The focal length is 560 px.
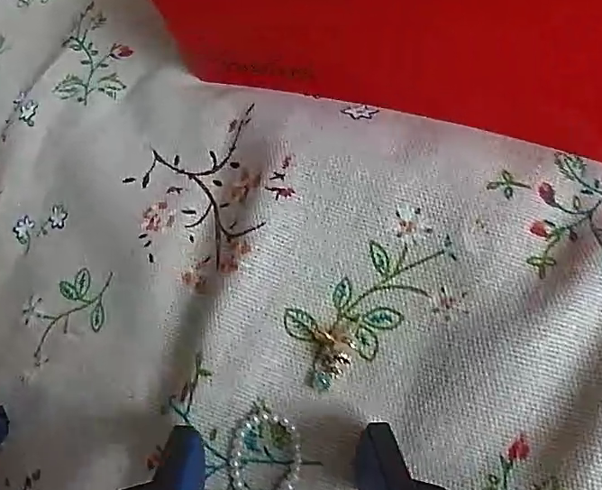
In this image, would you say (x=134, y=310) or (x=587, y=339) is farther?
(x=134, y=310)

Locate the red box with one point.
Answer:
[507, 60]

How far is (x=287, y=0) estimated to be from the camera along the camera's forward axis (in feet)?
0.416

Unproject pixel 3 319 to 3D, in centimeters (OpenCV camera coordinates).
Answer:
(-9.4, 2.2, 15.7)

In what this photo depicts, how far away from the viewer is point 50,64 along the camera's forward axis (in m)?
0.197

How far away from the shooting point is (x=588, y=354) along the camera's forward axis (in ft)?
0.355

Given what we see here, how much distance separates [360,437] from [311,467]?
1.3cm

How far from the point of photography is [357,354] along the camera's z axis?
126mm

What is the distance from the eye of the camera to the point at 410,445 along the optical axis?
0.114 metres

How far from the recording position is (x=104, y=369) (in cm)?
14.1

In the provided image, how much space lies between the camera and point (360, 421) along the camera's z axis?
11.9 cm

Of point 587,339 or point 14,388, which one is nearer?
point 587,339

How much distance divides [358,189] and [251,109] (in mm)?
44

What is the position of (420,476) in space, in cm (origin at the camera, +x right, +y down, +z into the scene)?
(2.6, 4.9, 11.1)

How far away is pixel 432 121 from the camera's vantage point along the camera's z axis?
14.4cm

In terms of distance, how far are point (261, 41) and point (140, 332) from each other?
0.281 ft

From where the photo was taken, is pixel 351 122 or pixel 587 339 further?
pixel 351 122

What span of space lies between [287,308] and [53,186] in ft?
0.312
